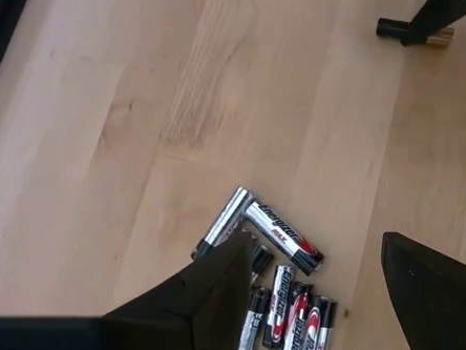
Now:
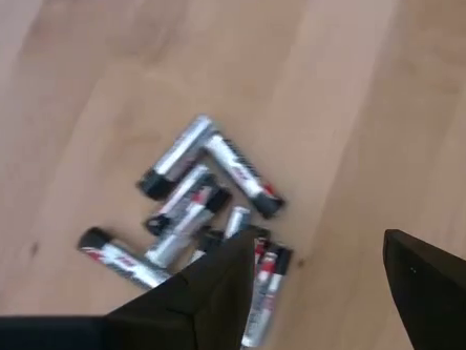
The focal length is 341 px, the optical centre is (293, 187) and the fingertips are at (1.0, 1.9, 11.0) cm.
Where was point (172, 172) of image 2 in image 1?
[220, 242]
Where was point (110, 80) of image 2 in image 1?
[162, 168]
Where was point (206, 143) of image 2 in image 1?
[246, 211]
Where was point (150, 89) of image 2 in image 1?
[195, 171]
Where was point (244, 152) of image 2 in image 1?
[280, 216]
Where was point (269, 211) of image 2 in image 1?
[310, 267]
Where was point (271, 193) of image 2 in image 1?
[309, 250]
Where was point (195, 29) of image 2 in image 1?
[227, 115]
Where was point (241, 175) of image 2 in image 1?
[281, 236]
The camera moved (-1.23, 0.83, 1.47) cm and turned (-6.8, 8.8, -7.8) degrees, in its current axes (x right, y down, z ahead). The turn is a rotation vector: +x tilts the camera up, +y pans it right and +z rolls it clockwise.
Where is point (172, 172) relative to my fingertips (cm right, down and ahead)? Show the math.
Same point in image 1: (220, 242)
Lens distortion: small
With the camera's turn undone = (220, 242) rotated by (6.8, -8.8, 7.8) degrees = (160, 188)
Disparity in y = 188 - 172 = 16 px
Pixels from centre = 188 - 187 = 1 px
Depth = (focal length * move down - pixels from centre * move ahead) / disparity = (341 * 0.83 - 1 * 1.47) / 16 = (283.03 - 1.47) / 16 = 281.56 / 16 = 17.6 cm
Right of the camera = (x - centre x) * depth / focal length = (172 - 293) * 17.6 / 341 = -6.2 cm
Down from the camera = (y - centre y) * depth / focal length = (172 - 187) * 17.6 / 341 = -0.8 cm
Offset = (right, down, depth) - fingertips = (-6.2, -0.8, 17.6) - (1.0, 1.9, 11.0) = (-7.2, -2.7, 6.6) cm
Would closing now pinch that exact spot? no
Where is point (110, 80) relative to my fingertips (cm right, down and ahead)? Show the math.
Same point in image 1: (162, 168)
Lens distortion: small
With the camera's turn undone = (162, 168) rotated by (6.8, -8.8, 7.8) degrees = (102, 101)
Disparity in y = 101 - 80 = 21 px
Pixels from centre = 101 - 187 = -86 px
Depth = (focal length * move down - pixels from centre * move ahead) / disparity = (341 * 0.83 - (-86) * 1.47) / 21 = (283.03 - (-126.42)) / 21 = 409.45 / 21 = 19.5 cm
Right of the camera ≈ -10.6 cm
Down from the camera ≈ -6.2 cm
Offset = (right, down, depth) - fingertips = (-10.6, -6.2, 19.5) - (1.0, 1.9, 11.0) = (-11.6, -8.1, 8.5) cm
Would closing now pinch that exact spot? no
